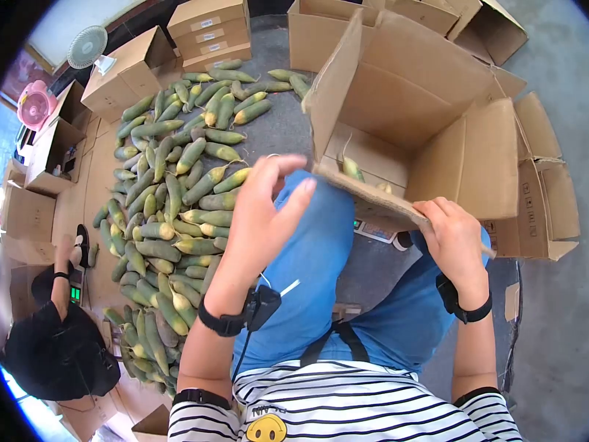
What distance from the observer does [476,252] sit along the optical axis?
0.685 feet

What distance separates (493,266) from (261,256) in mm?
1096

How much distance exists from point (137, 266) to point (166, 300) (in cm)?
16.5

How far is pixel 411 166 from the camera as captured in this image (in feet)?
2.14

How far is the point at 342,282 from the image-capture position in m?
0.78

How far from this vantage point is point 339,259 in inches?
13.90

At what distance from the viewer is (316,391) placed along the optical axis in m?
0.22

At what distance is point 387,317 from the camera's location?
1.295 ft

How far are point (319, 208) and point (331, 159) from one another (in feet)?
1.37

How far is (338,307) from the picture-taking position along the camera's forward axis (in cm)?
75.2

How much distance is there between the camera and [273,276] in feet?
1.17

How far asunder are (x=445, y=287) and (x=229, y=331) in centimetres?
30.2

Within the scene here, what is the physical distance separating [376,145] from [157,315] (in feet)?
3.08

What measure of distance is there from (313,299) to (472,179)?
1.311 ft

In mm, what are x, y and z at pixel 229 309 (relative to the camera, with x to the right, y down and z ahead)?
(-71, 93, 224)

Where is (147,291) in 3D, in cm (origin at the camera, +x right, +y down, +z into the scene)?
(-58.2, 26.3, 71.9)

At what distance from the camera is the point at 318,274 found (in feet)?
1.11

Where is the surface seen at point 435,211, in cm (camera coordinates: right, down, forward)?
(17.2, -1.3, 23.8)
